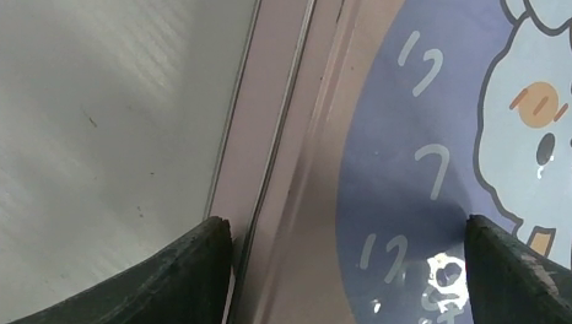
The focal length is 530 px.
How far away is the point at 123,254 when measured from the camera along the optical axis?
0.561ft

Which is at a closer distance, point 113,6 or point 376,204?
point 376,204

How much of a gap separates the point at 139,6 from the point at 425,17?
0.275ft

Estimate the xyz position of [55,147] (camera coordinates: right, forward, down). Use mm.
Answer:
(-64, 158, -4)

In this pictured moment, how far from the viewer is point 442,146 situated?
0.134 metres

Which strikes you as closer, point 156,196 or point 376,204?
point 376,204

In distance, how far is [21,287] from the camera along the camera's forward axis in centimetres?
16.2

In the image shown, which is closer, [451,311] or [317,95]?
[317,95]

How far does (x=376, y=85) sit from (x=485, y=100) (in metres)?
0.035

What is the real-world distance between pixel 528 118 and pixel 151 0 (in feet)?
0.373

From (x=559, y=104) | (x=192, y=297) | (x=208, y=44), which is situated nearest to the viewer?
(x=192, y=297)

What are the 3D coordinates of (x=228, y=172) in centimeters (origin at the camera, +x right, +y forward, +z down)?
(-1.7, 16.6, 0.3)

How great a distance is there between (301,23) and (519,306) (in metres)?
0.078

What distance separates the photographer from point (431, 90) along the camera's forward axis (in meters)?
0.128

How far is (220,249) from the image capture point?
0.434 feet

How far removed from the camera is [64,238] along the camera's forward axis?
6.45 inches

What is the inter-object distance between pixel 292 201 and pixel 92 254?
0.253ft

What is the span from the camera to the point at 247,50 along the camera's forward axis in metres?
0.171

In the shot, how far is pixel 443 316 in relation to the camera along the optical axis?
0.483 feet

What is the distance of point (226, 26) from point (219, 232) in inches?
2.75

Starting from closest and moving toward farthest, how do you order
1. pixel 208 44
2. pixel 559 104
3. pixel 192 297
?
pixel 192 297, pixel 559 104, pixel 208 44

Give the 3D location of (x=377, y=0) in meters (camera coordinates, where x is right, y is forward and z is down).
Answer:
(0.021, 0.116, -0.036)

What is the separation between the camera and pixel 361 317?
0.447 ft
